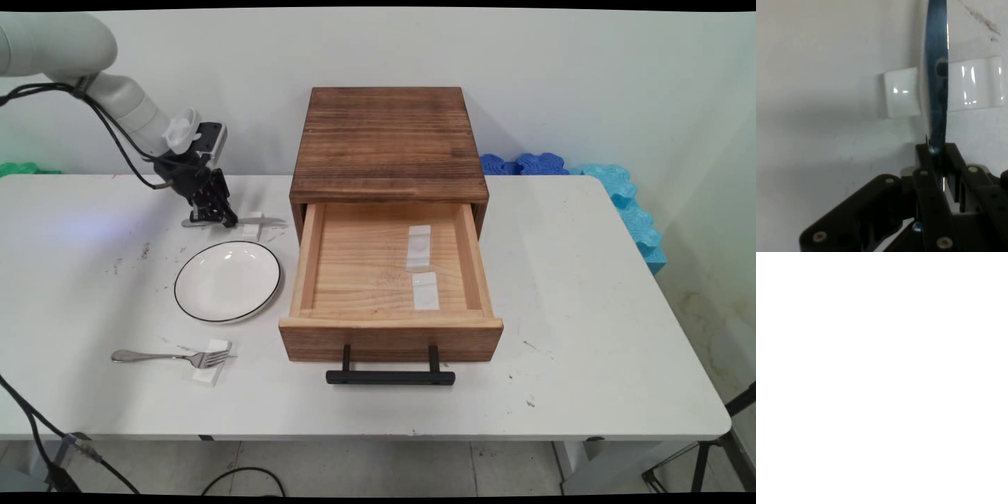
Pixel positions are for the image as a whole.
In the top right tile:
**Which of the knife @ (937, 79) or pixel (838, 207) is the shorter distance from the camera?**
pixel (838, 207)

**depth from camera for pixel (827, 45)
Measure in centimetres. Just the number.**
22.5

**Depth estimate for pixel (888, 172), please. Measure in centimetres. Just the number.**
22.5

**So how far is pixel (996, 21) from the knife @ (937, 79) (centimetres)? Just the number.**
7.0

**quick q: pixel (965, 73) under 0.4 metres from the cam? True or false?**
true

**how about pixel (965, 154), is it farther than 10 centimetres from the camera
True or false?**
true

